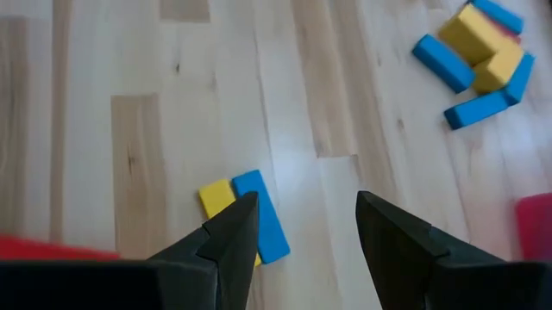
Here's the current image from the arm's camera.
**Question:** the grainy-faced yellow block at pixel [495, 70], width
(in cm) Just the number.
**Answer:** 3.2

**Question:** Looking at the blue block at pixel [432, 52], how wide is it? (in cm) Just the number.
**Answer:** 3.1

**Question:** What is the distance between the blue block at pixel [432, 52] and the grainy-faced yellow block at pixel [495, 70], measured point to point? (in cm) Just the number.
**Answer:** 7.2

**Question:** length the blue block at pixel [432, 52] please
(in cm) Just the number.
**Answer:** 7.7

